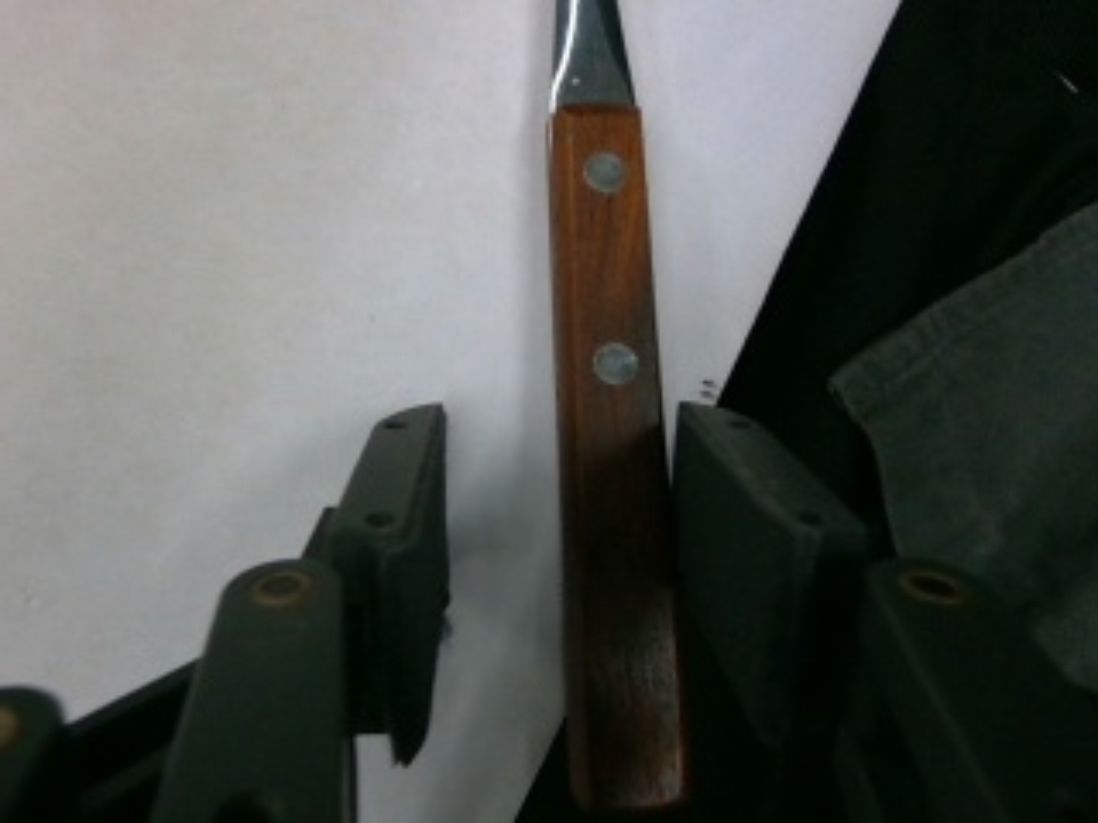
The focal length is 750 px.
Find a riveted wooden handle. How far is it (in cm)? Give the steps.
Location: (612, 478)
Opposite edges: (558, 409), (661, 401)
Span in the image = sqrt((661 - 558)^2 + (409 - 401)^2) = 103 px
Actual span: about 1.4 cm
Depth = focal length * actual span / span in the image = 750 * 1.4 / 103 = 10.2 cm
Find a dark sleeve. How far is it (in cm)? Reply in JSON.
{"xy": [1041, 447], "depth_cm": 18.0}
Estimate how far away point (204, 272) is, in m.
0.111
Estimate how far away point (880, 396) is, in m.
0.171
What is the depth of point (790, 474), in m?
0.077
